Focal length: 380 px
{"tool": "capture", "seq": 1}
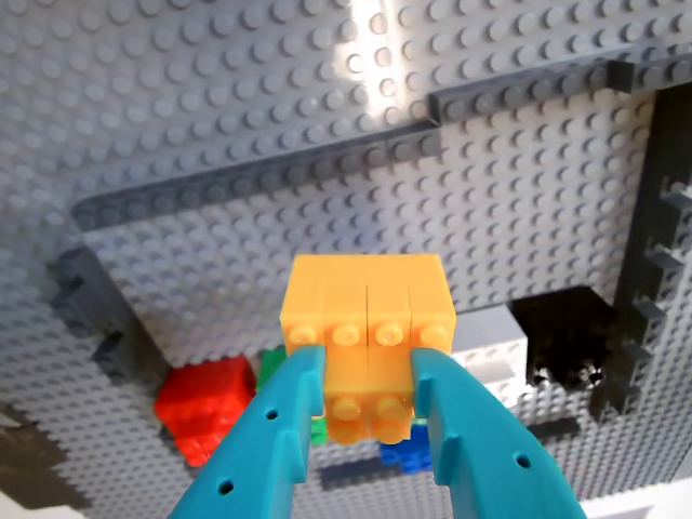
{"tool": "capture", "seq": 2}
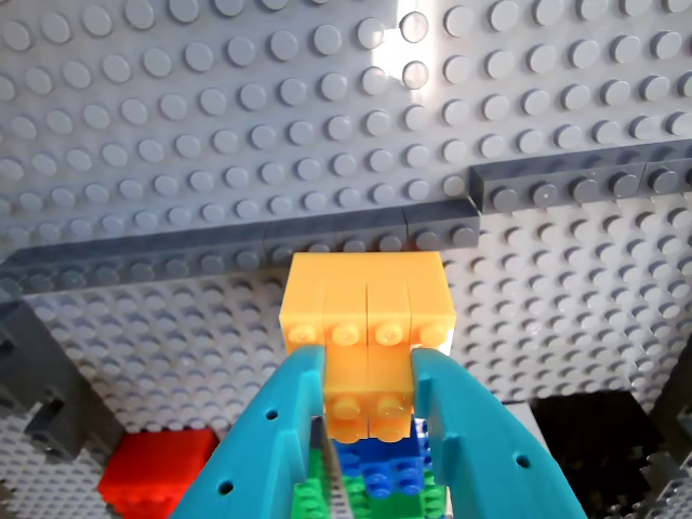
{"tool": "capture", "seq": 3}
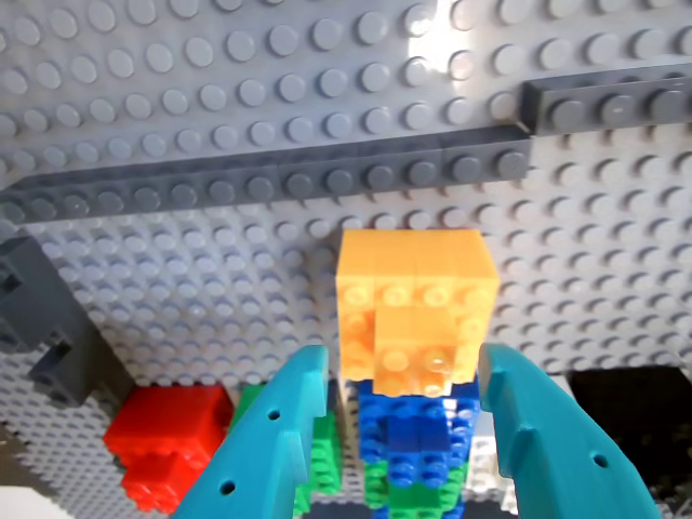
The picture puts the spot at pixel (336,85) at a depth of 6.8 cm.
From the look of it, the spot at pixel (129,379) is 12.4 cm from the camera.
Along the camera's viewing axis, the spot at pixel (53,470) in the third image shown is 17.8 cm out.
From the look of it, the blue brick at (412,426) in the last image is 9.3 cm from the camera.
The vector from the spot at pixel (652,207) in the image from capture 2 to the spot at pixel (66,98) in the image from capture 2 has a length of 12.4 cm.
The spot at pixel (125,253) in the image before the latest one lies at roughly 8.1 cm from the camera.
